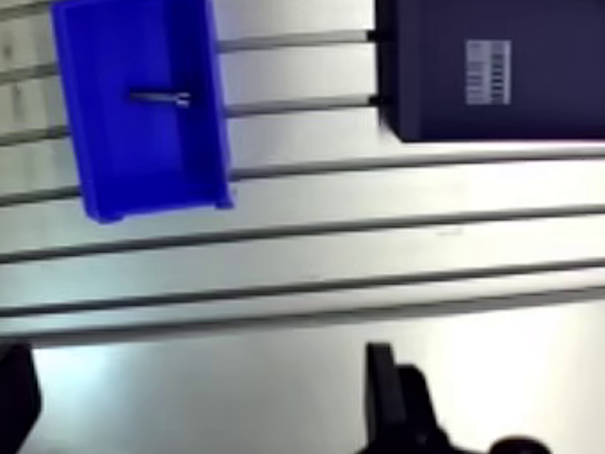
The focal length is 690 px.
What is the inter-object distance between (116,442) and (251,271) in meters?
0.210

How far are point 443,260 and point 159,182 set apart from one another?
0.239m

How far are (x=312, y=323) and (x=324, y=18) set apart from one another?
0.808ft

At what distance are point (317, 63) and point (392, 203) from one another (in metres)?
0.127

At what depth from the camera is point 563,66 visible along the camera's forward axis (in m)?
0.504

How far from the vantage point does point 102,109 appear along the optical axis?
50.0 cm

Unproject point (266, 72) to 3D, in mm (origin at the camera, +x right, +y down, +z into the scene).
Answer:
(-28, -117, 505)

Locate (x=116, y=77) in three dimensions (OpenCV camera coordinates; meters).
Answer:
(-0.140, -0.114, 0.494)

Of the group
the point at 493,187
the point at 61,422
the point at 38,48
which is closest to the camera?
the point at 38,48

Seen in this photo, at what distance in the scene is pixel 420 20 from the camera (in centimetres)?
48.9

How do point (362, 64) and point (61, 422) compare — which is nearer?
point (362, 64)

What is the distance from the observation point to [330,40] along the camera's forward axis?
506 millimetres

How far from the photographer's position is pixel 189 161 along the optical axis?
0.518 meters

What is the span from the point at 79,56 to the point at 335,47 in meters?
0.187

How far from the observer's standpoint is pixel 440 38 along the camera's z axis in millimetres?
494

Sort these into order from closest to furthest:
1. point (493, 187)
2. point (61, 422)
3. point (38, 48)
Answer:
1. point (38, 48)
2. point (493, 187)
3. point (61, 422)

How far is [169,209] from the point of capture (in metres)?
0.495

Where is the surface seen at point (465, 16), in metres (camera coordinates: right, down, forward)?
(0.121, -0.160, 0.489)

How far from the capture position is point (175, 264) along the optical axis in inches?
21.63

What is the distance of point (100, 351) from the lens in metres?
0.561

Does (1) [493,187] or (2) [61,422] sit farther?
(2) [61,422]

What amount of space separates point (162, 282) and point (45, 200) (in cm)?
11.9
